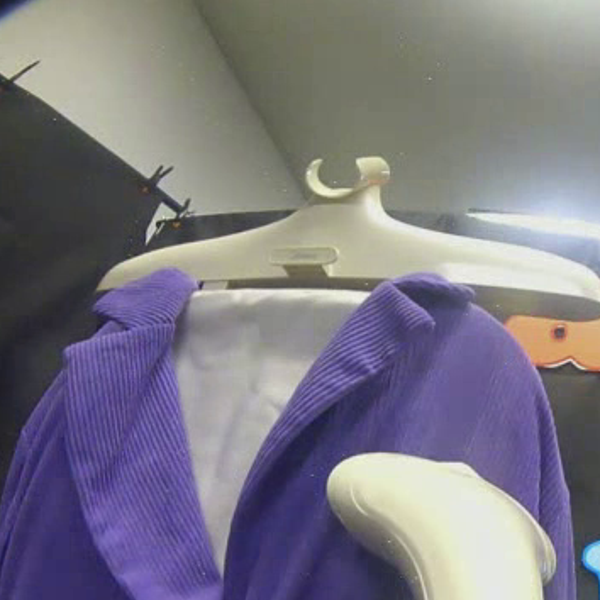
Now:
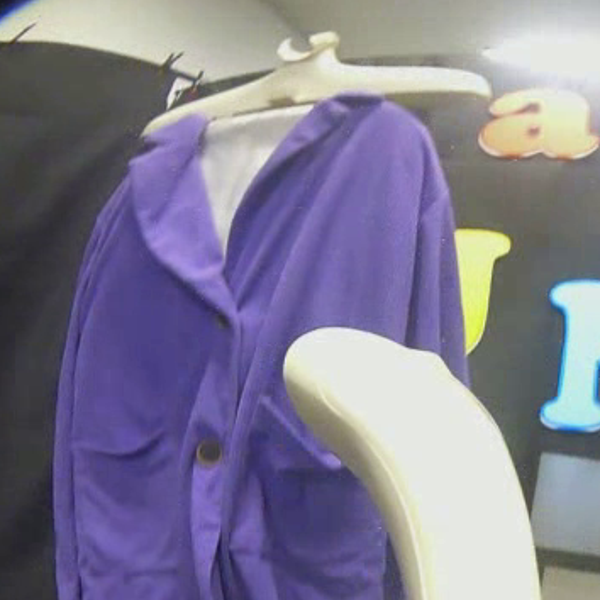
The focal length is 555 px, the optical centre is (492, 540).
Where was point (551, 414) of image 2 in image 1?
out of view
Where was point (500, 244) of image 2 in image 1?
hidden
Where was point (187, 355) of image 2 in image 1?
out of view
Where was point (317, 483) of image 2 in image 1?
out of view
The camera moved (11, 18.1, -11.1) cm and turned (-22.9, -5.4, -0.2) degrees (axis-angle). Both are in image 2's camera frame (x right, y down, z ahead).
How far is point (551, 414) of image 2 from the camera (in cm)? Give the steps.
Same point in image 1: out of view, so can't triangulate
Depth by eye ≈ 89.8 cm
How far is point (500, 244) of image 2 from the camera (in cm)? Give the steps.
Same point in image 1: hidden, so can't triangulate
Depth by eye ≈ 82.6 cm
